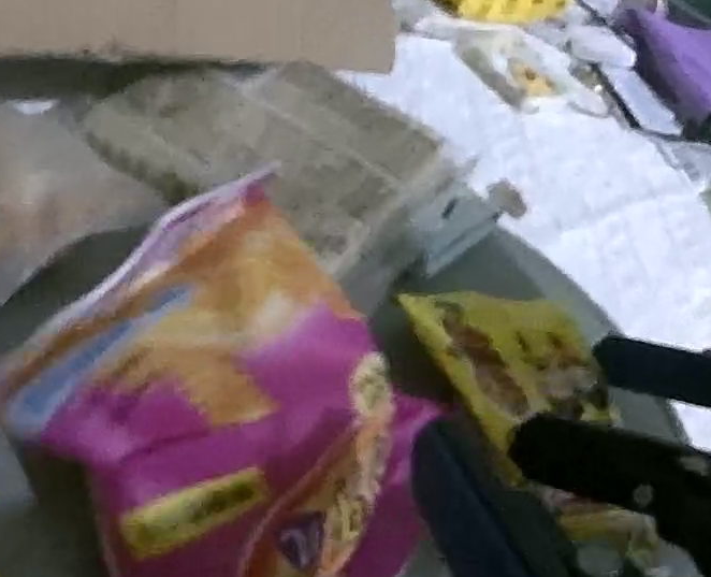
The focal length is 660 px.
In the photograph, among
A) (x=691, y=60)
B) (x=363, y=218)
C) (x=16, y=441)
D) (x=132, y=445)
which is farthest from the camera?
(x=691, y=60)

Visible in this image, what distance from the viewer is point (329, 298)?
0.157 metres

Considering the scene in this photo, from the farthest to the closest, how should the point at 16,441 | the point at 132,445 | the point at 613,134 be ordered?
the point at 613,134 → the point at 16,441 → the point at 132,445

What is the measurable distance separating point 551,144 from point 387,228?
0.217 meters

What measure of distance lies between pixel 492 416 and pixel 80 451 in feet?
0.364

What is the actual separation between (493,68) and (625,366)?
0.769 ft

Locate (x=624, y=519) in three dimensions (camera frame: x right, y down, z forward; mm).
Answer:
(80, 64, 169)

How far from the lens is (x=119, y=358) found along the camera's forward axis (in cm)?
11.3

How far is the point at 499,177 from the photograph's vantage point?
324 mm

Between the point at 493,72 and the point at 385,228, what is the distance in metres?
0.239

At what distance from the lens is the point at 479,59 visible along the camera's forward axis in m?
0.400

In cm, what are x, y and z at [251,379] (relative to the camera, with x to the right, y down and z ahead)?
(-2.0, 1.8, 12.5)

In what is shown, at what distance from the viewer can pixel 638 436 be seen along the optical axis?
14.6 centimetres

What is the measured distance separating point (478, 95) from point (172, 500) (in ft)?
1.080

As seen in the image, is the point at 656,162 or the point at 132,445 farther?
the point at 656,162

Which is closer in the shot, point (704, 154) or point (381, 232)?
point (381, 232)

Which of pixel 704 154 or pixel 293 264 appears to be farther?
pixel 704 154

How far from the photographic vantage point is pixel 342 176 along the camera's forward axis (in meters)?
0.204

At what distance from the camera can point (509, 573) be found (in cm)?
8.1

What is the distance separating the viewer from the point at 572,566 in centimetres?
8.0

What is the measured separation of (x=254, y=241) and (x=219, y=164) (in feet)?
0.154

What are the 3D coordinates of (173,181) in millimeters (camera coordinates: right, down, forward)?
(-55, -33, 193)

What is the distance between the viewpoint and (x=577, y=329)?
0.236 meters
